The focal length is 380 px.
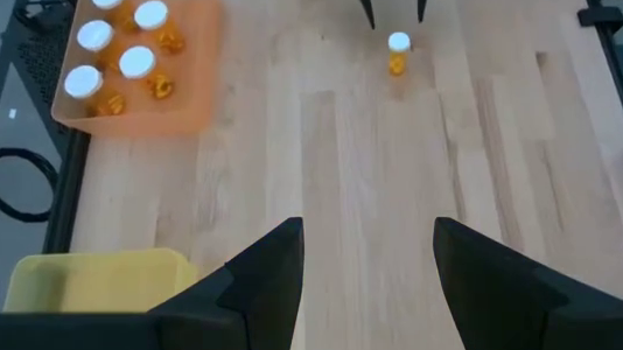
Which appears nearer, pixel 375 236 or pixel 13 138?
pixel 375 236

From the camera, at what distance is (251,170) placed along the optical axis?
19.60 inches

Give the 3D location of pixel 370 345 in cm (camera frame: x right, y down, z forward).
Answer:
(6.5, 18.7, 41.0)

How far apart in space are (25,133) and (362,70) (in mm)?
1617

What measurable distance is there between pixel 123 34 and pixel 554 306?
0.622 m

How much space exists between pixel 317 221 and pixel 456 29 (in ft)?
1.111

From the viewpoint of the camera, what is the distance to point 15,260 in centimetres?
140.4

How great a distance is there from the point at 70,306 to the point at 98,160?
0.188 metres

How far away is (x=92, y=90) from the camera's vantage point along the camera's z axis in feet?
1.621

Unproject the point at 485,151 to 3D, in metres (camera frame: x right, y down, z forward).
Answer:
(0.221, -0.030, 0.463)

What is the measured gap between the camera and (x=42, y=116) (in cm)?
91.5

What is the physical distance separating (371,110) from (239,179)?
19.6 cm

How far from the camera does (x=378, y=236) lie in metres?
0.447

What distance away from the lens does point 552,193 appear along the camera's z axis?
17.09 inches

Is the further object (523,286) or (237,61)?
(237,61)

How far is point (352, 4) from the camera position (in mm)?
566

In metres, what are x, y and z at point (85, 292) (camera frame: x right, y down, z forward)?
(-0.273, 0.142, 0.474)

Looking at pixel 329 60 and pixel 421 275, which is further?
pixel 329 60

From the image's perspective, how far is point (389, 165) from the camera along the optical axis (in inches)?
18.67

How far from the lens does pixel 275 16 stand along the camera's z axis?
576 mm

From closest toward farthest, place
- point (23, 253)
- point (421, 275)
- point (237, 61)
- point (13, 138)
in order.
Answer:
1. point (421, 275)
2. point (237, 61)
3. point (23, 253)
4. point (13, 138)

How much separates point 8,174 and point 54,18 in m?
0.741

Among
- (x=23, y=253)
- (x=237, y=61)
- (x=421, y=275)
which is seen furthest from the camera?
(x=23, y=253)
